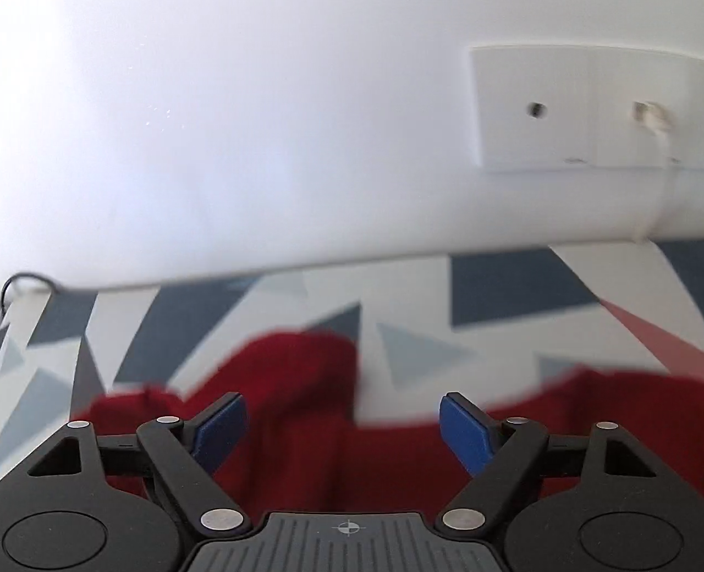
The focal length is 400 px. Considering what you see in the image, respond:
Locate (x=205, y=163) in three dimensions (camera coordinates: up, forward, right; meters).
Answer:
(0.097, 0.302, -0.115)

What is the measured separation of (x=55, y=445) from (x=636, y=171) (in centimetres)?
35.5

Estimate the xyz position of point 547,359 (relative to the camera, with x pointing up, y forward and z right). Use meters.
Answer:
(-0.043, 0.223, 0.116)

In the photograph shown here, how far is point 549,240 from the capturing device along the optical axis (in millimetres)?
304

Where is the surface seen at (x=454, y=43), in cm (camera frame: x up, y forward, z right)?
(15.3, 22.3, 6.5)

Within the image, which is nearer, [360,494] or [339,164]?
[360,494]

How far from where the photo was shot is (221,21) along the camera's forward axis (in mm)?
230

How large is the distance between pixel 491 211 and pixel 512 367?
0.413 feet

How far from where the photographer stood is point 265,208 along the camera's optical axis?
1.060 feet

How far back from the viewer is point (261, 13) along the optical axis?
0.737 ft

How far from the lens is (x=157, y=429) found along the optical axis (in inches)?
3.29

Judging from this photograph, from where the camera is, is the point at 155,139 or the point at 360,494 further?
the point at 155,139

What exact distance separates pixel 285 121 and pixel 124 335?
0.761ft

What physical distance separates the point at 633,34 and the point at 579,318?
19.9cm

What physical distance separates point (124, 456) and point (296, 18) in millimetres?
259

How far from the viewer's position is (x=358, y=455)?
188mm

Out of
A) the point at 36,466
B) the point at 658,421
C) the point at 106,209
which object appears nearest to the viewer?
the point at 36,466

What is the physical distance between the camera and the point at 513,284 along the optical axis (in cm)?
27.6

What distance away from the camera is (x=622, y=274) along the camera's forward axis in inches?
10.07

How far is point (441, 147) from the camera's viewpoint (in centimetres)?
27.2

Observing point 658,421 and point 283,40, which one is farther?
point 283,40

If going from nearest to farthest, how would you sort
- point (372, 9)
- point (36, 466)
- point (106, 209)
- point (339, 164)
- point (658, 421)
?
point (36, 466) < point (658, 421) < point (372, 9) < point (339, 164) < point (106, 209)

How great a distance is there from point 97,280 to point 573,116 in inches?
18.86
